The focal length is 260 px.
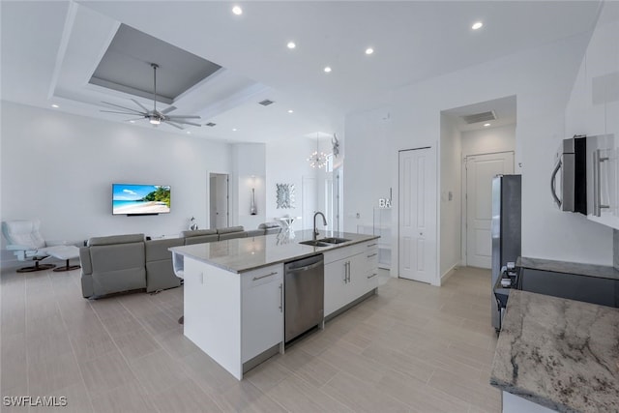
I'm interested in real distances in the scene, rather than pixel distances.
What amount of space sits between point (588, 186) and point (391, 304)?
2659 mm

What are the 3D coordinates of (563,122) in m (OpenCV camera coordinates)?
(3.02, -1.00, 3.08)

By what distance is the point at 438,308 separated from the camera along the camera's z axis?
344 centimetres

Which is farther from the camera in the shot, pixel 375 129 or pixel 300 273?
pixel 375 129

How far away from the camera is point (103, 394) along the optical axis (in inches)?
75.6

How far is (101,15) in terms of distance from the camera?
2984 millimetres

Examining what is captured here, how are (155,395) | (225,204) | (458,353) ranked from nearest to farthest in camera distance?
1. (155,395)
2. (458,353)
3. (225,204)

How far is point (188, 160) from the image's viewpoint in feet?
26.6

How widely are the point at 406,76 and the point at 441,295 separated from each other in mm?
3457

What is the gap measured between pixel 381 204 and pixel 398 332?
295cm

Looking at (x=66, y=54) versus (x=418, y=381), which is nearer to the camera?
(x=418, y=381)

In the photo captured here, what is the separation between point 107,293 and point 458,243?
6274 mm

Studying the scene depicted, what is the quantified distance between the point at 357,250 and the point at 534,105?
2.96m

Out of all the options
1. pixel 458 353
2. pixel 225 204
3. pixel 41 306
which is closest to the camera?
pixel 458 353

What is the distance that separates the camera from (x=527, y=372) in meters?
0.81

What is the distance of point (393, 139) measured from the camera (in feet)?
15.7

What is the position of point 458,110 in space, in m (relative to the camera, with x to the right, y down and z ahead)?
(2.41, -1.54, 4.18)

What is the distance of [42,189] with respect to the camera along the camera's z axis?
568 cm

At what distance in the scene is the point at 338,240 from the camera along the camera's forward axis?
3.54m

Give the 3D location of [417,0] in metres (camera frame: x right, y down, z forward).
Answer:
(1.07, -2.04, 2.57)

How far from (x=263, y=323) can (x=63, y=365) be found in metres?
1.77

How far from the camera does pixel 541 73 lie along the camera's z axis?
131 inches

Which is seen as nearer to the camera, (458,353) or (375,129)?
(458,353)
